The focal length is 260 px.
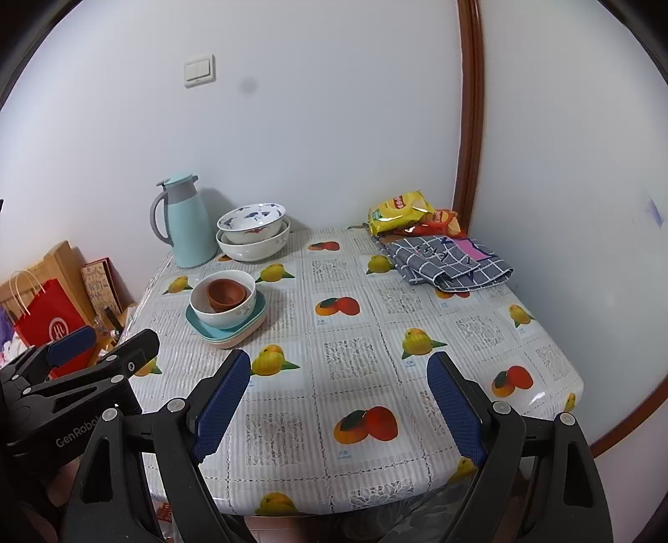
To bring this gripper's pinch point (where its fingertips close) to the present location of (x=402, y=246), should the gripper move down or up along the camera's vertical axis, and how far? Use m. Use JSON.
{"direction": "up", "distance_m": 0.124}

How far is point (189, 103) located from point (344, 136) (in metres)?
0.448

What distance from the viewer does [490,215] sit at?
0.689m

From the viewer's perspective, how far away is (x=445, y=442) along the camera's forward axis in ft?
0.874

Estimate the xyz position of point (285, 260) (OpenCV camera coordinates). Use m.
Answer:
(-0.129, -0.058, 0.605)

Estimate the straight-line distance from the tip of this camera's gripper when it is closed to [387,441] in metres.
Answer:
0.225

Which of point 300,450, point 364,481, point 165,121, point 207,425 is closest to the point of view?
point 207,425

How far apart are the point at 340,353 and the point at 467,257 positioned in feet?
1.262

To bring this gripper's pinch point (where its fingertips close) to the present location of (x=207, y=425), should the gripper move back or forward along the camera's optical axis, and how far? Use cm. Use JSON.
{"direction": "back", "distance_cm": 5.9}

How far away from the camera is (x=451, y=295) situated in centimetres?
50.0

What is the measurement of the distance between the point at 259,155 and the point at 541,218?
75.8 cm

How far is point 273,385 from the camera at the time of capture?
343 mm

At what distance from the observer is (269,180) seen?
66.2cm

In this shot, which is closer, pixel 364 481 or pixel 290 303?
pixel 364 481

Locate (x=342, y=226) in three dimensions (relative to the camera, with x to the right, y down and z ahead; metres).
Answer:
(0.011, -0.182, 0.788)

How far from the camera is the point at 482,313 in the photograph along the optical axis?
451 mm

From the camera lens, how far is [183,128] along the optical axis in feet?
1.669

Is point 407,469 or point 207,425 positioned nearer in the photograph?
point 207,425

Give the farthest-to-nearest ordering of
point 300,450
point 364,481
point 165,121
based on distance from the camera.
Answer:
point 165,121
point 300,450
point 364,481

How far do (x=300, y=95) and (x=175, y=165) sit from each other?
395 millimetres

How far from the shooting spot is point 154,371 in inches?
13.51

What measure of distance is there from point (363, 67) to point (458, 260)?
579 mm

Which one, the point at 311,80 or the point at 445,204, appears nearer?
the point at 311,80

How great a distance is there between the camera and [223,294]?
42.7cm

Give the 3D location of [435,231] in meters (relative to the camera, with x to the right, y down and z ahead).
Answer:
(0.262, -0.145, 0.658)

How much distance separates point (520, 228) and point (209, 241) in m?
0.846

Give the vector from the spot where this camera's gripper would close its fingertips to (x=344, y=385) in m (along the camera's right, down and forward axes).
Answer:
(0.006, 0.106, 0.218)
